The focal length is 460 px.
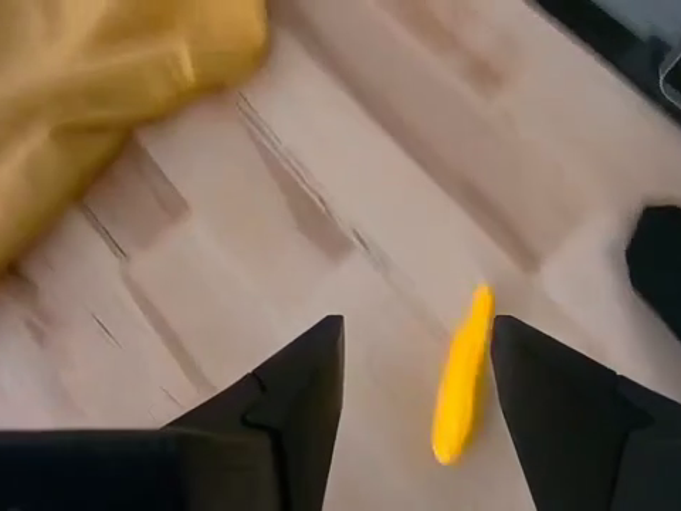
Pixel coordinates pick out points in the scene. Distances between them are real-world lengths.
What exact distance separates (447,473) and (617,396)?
12.2 cm

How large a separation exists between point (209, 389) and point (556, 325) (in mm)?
143

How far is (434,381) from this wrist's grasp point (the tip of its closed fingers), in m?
0.078

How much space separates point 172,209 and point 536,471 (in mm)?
187

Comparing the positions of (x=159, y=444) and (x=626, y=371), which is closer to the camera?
(x=159, y=444)

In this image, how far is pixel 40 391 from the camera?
0.207 m

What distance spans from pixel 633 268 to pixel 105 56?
24.2 cm

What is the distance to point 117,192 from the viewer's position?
225 millimetres

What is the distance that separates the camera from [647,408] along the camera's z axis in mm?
60

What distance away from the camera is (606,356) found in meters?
0.168

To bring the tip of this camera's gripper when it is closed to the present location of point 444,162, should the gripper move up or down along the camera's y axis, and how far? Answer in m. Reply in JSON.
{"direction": "up", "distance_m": 0.061}

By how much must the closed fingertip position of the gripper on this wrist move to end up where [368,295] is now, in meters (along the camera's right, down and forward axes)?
(-0.009, -0.003, 0.083)

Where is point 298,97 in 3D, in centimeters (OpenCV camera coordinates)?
(-1.9, -7.5, 22.1)

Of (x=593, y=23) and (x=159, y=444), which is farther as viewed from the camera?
(x=593, y=23)

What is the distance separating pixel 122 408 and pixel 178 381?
0.025m

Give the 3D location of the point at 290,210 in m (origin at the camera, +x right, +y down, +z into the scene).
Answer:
(-0.022, -0.020, 0.207)

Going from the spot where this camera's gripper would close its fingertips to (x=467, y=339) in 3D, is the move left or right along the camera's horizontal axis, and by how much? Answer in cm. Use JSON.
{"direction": "right", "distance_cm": 2.7}

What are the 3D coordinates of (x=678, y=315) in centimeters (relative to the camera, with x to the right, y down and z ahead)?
(12.2, 2.2, 15.4)

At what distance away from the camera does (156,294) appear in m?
0.208

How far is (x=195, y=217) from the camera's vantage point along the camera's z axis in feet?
0.703

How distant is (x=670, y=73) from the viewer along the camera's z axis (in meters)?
0.168

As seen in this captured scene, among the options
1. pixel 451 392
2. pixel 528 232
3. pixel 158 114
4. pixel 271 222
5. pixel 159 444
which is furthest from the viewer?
pixel 158 114

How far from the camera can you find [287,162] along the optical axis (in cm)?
21.3

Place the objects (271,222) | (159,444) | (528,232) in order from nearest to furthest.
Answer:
(159,444) < (528,232) < (271,222)

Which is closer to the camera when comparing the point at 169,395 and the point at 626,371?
the point at 626,371

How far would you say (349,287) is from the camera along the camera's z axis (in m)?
0.194
